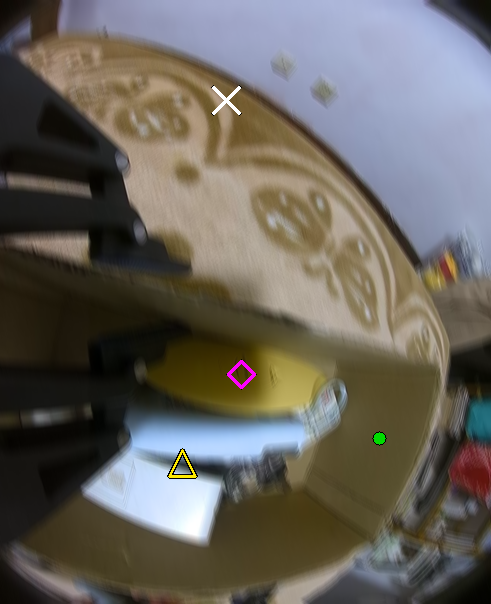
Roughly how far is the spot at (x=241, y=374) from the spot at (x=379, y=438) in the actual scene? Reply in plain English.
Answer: ~115mm
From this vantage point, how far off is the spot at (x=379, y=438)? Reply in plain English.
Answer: Maybe 127mm.
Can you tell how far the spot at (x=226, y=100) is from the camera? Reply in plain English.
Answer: 220mm or so.
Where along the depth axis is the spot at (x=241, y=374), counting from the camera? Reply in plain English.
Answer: The spot at (x=241, y=374) sits about 142mm away.
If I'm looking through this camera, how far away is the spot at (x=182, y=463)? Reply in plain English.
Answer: Around 119mm.
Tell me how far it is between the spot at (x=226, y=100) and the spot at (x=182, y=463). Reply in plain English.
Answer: approx 376mm
